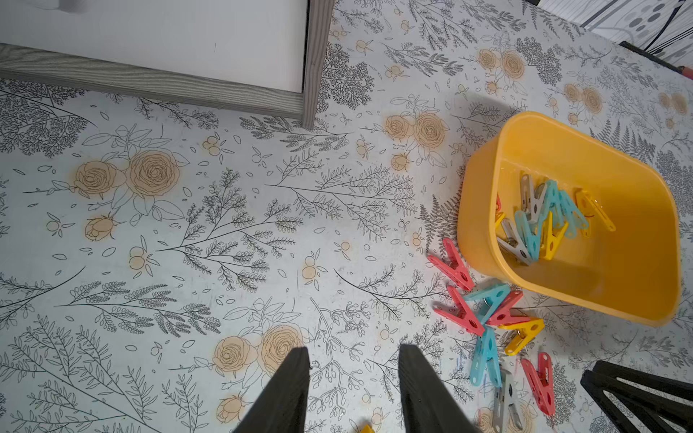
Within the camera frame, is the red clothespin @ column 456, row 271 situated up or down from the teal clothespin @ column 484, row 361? Up
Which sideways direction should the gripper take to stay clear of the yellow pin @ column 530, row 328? Left
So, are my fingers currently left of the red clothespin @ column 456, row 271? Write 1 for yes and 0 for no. 1
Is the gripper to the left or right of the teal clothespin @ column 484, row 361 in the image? Left
